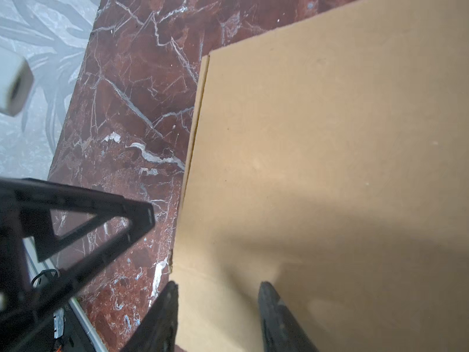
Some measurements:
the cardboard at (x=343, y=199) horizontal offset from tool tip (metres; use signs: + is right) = +0.059
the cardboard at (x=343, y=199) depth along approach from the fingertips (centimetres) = 1.4
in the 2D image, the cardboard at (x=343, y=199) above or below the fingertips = above
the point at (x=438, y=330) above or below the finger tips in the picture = below
